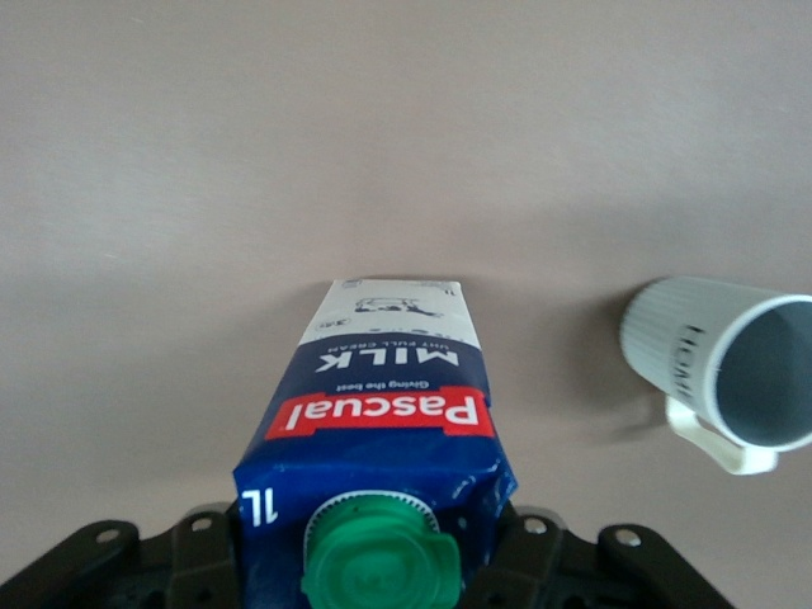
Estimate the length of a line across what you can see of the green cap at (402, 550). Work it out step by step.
Actual span ≈ 3.4 cm
Endpoints: (303, 550), (458, 550)
Apparent span = 458 - 303 = 155 px
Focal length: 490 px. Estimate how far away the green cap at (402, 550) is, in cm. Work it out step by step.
Depth = focal length × actual span / apparent span = 490 × 3.4 / 155 = 10.7 cm
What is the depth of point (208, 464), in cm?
33.8
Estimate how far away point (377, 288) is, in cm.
27.2
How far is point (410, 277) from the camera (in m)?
0.322
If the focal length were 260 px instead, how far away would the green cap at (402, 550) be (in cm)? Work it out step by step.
Depth = focal length × actual span / apparent span = 260 × 3.4 / 155 = 5.7 cm
